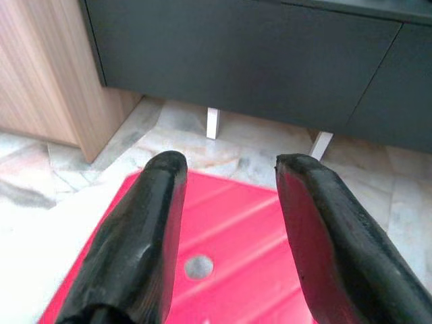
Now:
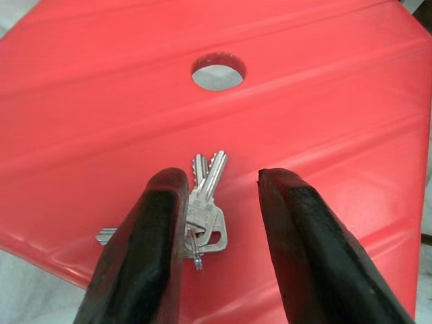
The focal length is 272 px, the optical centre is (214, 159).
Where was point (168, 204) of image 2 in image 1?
on the gripper
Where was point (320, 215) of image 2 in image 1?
on the gripper
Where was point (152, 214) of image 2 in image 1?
on the gripper
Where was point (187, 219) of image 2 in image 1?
out of view
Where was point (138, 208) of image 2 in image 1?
on the gripper
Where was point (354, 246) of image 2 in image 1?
on the gripper
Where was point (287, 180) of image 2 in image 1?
on the gripper
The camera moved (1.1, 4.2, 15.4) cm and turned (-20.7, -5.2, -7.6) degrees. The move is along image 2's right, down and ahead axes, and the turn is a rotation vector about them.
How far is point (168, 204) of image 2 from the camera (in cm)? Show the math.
Match in image 1: it moves with the camera, so can't triangulate
Estimated depth ≈ 6.9 cm
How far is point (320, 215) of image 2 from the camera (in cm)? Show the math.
Match in image 1: it moves with the camera, so can't triangulate
Estimated depth ≈ 6.3 cm
